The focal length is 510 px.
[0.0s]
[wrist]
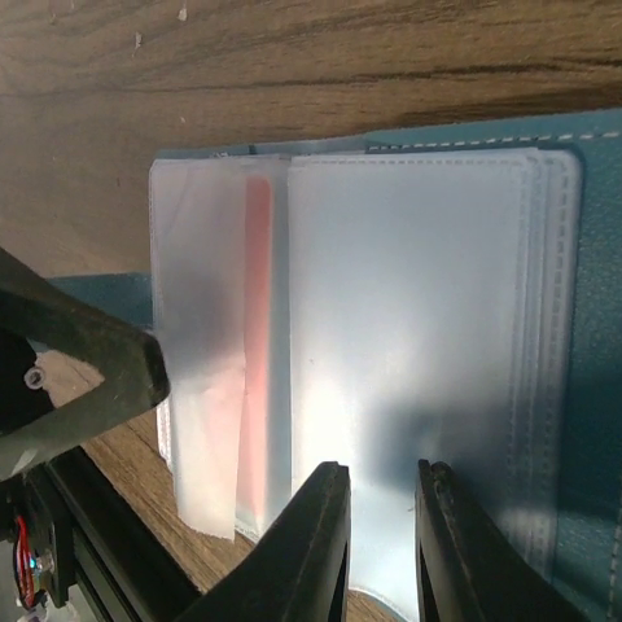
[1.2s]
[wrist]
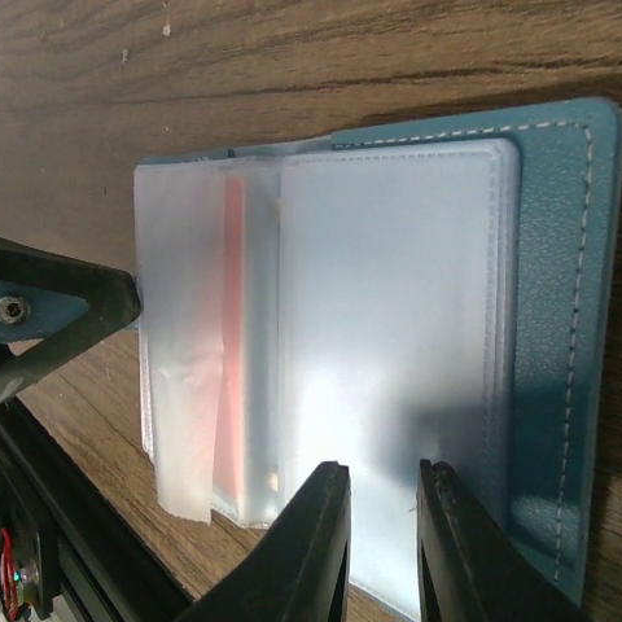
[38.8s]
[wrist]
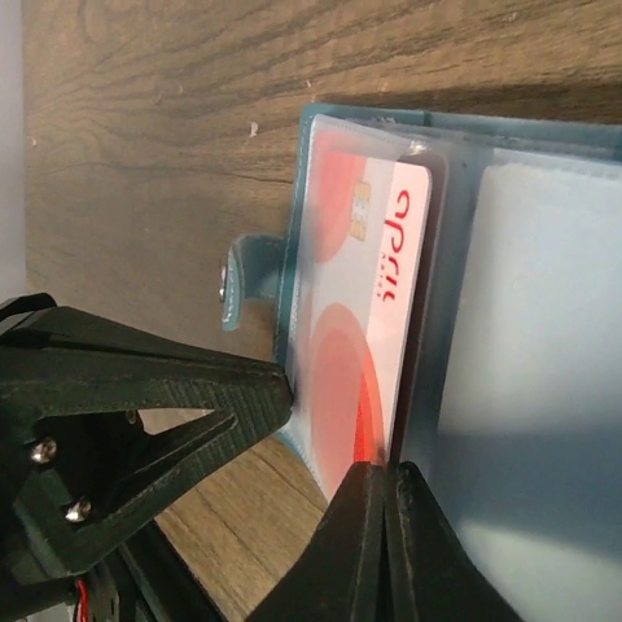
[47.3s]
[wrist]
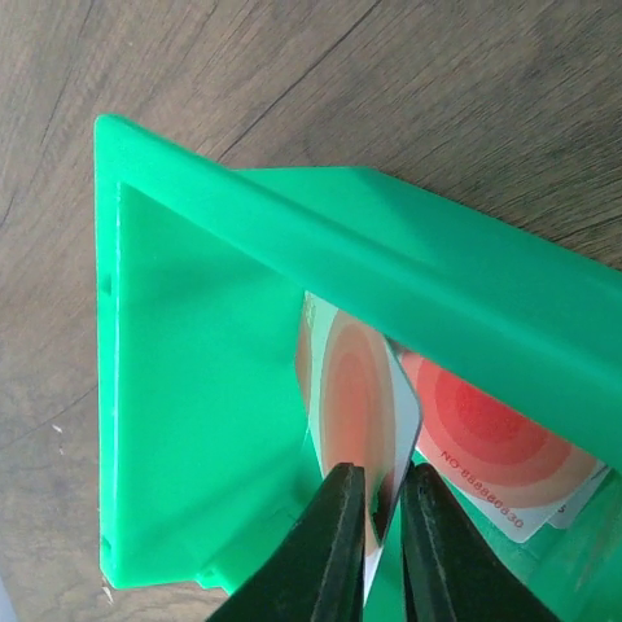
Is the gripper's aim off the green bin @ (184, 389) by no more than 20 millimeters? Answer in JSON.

{"value": false}

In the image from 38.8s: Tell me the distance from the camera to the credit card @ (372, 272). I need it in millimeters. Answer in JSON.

{"value_mm": 96}

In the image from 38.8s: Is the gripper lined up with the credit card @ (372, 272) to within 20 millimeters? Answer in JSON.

{"value": false}

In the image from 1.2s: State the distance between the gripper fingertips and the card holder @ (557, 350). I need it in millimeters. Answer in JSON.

{"value_mm": 43}

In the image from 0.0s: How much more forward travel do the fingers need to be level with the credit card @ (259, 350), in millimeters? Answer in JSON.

{"value_mm": 37}

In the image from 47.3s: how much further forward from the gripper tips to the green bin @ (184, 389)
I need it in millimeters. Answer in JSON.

{"value_mm": 42}

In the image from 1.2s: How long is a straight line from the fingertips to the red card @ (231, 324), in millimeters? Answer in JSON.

{"value_mm": 59}

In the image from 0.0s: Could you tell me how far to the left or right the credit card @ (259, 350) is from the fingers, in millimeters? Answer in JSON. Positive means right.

{"right_mm": -31}

